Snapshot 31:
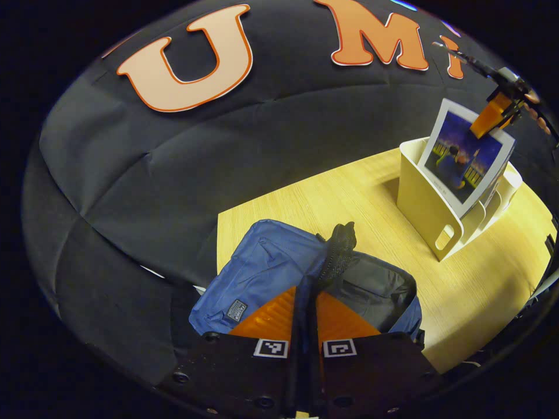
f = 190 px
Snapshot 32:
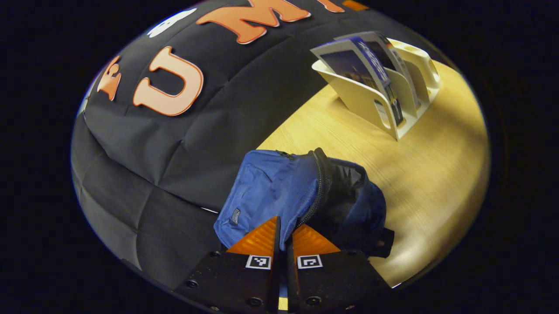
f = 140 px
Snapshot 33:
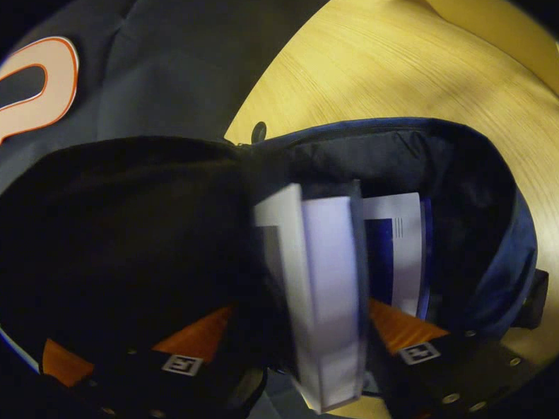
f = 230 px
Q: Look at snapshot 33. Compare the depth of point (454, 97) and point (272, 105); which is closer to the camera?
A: point (454, 97)
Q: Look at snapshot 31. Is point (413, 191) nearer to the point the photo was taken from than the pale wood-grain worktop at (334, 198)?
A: Yes
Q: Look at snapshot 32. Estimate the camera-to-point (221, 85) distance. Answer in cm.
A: 42.6
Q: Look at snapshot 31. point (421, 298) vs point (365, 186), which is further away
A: point (365, 186)
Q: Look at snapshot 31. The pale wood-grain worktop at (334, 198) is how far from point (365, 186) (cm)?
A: 11.0
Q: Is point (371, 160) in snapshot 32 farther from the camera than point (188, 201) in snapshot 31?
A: No
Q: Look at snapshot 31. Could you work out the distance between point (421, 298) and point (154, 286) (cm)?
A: 75.5
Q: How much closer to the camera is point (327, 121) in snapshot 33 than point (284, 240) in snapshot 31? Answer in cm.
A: 8.0
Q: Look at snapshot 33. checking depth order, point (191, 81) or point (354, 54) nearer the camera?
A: point (354, 54)
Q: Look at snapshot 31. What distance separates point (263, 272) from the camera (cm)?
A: 32.6
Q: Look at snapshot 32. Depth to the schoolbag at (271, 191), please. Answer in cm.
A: 30.5
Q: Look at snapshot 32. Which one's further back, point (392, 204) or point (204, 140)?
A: point (204, 140)
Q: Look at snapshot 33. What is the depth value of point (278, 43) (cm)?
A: 32.8
